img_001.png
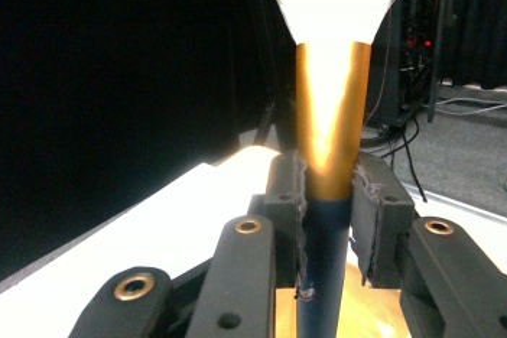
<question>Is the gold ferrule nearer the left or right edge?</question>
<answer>right</answer>
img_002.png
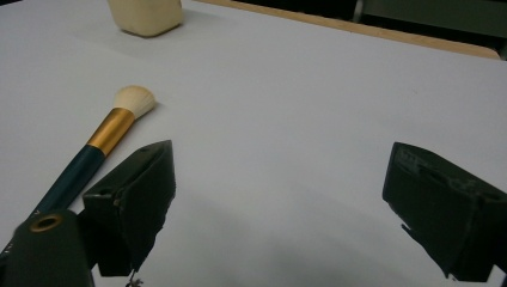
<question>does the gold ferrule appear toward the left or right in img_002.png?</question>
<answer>left</answer>
